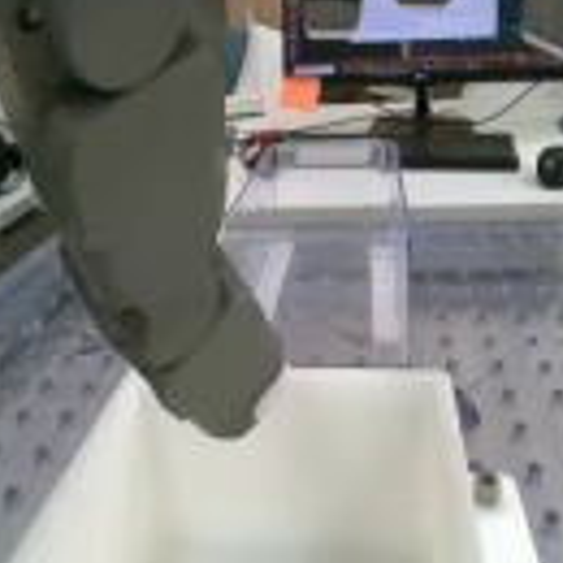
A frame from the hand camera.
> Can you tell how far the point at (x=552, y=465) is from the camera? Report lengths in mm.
Roughly 247 mm.
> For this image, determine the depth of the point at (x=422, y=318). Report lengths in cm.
Roughly 36.1 cm.
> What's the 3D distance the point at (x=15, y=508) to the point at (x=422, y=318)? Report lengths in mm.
Roughly 229 mm.
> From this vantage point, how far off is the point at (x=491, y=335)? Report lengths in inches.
Roughly 13.4 in.
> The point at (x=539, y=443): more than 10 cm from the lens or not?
Yes.
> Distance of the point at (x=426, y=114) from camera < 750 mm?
No.
